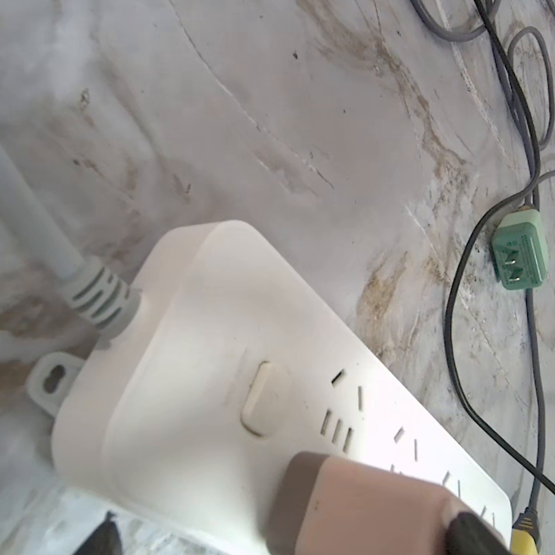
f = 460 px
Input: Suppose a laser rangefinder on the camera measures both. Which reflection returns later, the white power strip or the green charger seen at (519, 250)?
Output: the green charger
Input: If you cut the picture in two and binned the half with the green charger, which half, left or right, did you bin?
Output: right
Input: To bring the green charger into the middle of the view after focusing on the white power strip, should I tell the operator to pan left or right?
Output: right
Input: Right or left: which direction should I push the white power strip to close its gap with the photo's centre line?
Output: right
